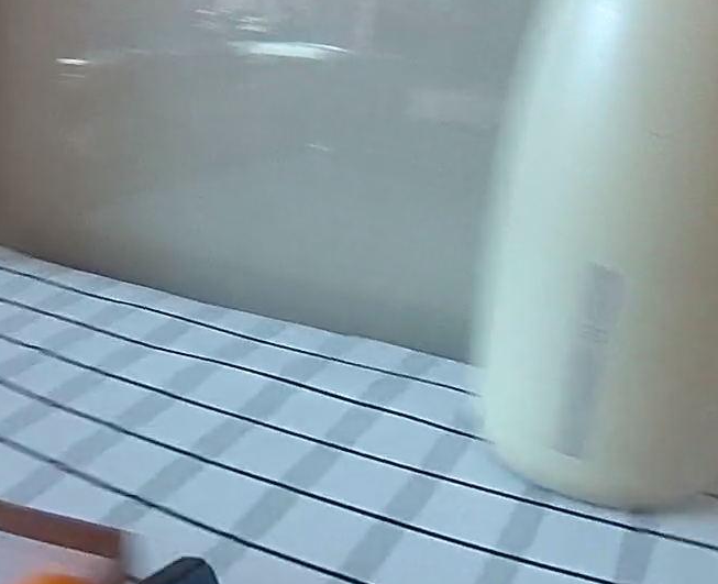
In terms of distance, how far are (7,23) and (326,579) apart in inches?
20.49

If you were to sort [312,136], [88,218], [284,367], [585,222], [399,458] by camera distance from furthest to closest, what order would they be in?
1. [88,218]
2. [312,136]
3. [284,367]
4. [399,458]
5. [585,222]

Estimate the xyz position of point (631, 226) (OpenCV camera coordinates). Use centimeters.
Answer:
(9.9, -2.5, 28.9)

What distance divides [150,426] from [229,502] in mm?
73

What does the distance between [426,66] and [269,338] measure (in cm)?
17.9

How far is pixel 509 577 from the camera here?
0.286m

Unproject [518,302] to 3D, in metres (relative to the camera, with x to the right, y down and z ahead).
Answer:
(0.065, 0.004, 0.330)

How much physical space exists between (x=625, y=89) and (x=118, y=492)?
0.256 metres

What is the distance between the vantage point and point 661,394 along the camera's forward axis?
30.3 centimetres

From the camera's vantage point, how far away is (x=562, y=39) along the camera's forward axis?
30.4 centimetres

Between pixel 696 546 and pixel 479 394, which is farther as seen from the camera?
pixel 479 394

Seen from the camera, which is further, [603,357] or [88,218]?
[88,218]

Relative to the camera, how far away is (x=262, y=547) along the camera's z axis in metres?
0.299

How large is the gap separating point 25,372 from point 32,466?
9.5cm

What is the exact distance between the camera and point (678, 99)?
0.275 metres

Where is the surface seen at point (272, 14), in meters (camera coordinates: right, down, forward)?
(-0.057, -0.172, 0.489)

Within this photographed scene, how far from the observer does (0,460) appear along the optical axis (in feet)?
1.117

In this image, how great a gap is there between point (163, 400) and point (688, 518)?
10.11 inches

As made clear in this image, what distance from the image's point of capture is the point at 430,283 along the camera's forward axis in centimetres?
48.4

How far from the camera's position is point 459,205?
0.465 meters

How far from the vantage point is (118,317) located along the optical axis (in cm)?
49.5

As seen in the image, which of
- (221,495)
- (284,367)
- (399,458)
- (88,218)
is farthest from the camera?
(88,218)

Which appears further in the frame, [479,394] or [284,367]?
[284,367]
